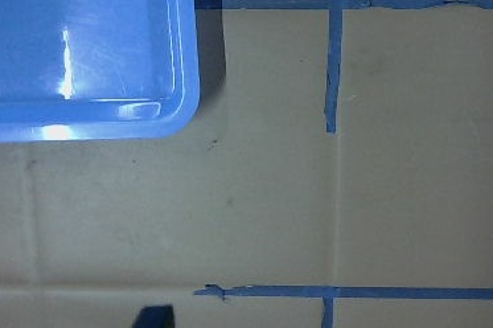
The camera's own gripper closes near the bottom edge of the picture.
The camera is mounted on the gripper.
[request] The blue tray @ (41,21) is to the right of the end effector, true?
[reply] nope
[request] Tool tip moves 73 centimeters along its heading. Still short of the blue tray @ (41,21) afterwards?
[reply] nope
